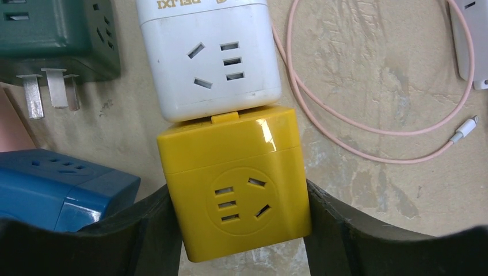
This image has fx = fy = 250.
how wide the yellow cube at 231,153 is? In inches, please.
2.1 inches.
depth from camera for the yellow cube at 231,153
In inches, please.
3.8 inches.
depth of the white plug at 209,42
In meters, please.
0.100 meters.
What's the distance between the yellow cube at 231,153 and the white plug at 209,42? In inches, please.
1.8 inches.
